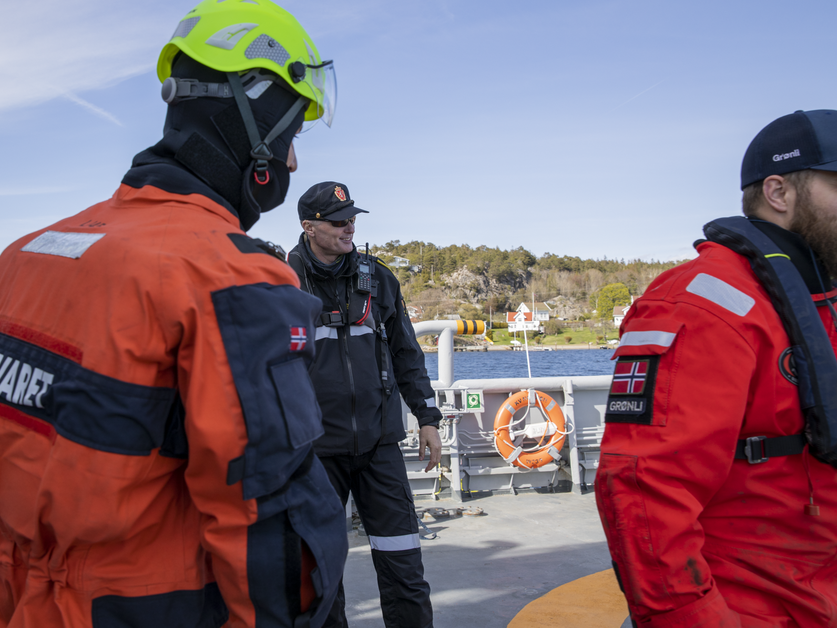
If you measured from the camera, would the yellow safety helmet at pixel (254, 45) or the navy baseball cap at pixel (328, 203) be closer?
yellow safety helmet
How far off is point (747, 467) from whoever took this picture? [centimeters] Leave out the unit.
163.9
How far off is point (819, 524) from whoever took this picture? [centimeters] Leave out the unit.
163.1
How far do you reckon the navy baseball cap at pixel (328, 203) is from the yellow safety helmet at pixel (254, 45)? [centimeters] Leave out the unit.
131.4
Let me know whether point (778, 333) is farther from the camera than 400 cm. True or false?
false
